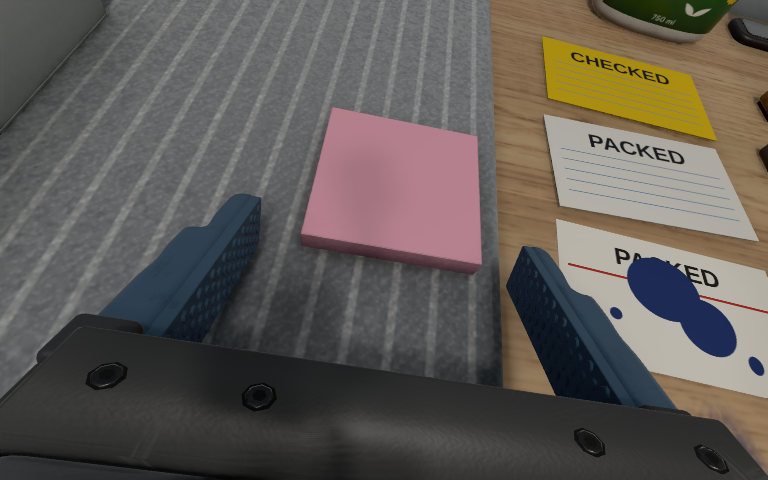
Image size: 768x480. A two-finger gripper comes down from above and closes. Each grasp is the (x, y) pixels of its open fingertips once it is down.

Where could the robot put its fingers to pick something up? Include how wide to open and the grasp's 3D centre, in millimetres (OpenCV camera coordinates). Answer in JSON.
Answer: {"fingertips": [[301, 171], [487, 206]], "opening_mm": 90, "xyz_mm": [6, -24, 188]}

